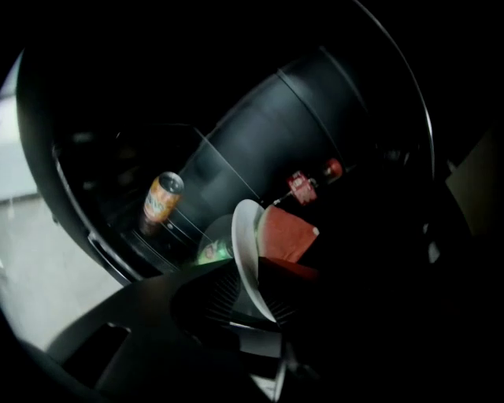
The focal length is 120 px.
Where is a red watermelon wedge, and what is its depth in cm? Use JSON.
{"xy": [291, 228], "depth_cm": 12.6}
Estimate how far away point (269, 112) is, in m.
0.21
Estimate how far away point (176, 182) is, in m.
0.21
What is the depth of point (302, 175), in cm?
18.2
